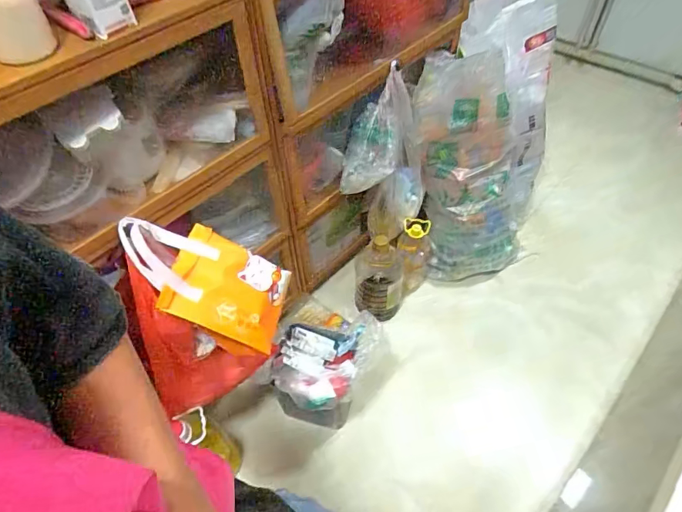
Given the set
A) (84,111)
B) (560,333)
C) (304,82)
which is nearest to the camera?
(84,111)

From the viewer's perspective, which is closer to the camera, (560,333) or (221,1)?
(221,1)

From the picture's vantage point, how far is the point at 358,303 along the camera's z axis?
5.179ft

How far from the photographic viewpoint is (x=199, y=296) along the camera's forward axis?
33.96 inches

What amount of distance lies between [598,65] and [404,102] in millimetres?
1776

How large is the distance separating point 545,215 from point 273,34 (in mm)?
1358

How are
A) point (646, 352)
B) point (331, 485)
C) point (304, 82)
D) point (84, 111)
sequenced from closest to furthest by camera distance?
1. point (84, 111)
2. point (304, 82)
3. point (331, 485)
4. point (646, 352)

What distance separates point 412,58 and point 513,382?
1157mm

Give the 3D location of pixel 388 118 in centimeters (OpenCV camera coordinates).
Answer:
(13.0, -38.2, 123.6)

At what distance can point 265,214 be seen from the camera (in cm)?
125.8

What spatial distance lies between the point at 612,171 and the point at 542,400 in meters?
1.006

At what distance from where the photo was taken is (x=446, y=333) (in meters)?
1.627

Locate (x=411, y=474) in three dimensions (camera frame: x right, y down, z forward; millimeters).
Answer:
(202, 630, 1285)

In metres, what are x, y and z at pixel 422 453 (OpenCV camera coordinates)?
(0.248, 0.598, 1.354)

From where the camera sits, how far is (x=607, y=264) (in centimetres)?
167.8

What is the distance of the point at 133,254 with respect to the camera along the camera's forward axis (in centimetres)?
86.2

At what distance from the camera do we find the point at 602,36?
2.304 m

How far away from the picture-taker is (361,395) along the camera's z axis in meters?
1.424

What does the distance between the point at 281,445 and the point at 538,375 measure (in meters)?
0.932

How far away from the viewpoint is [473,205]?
4.771ft

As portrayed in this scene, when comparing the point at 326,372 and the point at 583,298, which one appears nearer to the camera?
the point at 326,372

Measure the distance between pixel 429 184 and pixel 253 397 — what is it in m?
0.893
